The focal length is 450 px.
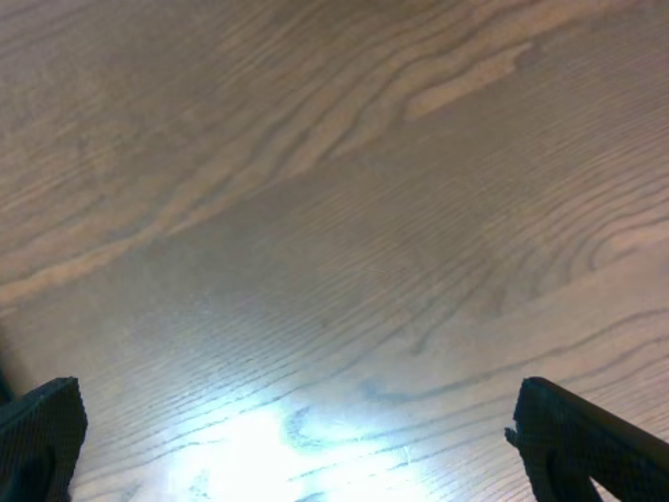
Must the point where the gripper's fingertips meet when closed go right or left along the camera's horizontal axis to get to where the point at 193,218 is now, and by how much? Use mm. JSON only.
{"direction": "left", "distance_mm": 109}

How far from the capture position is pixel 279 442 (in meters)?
0.384

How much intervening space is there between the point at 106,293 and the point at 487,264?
1.049 ft

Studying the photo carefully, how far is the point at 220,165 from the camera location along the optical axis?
367mm

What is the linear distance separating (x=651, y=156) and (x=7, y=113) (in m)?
0.536

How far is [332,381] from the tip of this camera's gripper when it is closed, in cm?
29.9

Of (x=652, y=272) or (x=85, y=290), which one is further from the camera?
(x=652, y=272)

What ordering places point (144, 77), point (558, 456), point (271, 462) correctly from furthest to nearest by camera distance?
1. point (271, 462)
2. point (144, 77)
3. point (558, 456)

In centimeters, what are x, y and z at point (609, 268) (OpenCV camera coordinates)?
(23.0, 1.5, 39.8)

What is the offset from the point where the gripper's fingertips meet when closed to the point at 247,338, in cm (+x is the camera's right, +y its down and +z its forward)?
(-6.5, 3.9, 28.2)

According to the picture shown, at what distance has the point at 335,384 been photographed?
1.262 ft

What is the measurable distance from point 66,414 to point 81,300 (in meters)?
0.321

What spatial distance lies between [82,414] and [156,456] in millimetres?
331

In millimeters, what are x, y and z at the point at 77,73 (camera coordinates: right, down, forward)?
(-212, -147, 353)

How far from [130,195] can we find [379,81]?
226 millimetres

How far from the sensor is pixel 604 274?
1.305ft

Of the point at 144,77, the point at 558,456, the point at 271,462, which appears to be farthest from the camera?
the point at 271,462

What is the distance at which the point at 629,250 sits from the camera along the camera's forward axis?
398mm

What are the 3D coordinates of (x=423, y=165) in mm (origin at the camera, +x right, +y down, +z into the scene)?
(72, -71, 380)

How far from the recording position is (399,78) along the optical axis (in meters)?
0.375

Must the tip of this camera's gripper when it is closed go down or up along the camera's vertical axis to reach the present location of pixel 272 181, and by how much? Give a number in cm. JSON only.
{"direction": "up", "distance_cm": 9.1}

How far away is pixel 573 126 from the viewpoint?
389mm

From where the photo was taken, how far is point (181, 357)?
1.222 ft

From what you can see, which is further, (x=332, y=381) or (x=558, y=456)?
(x=332, y=381)

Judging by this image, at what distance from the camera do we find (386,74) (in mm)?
374

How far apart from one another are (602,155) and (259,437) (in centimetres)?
37.2
